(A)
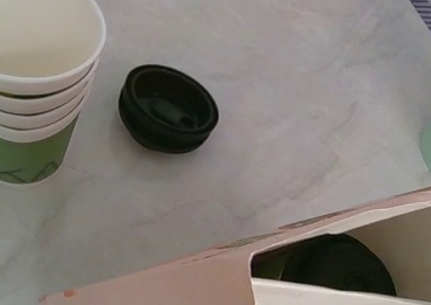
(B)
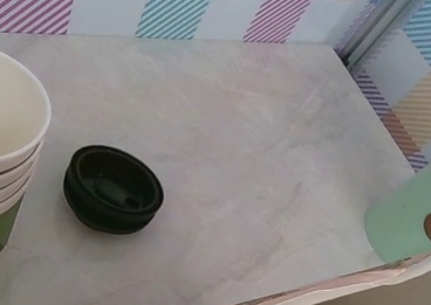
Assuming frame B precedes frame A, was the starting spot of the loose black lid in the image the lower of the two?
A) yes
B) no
A

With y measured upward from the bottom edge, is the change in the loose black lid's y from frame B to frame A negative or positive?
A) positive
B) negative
A

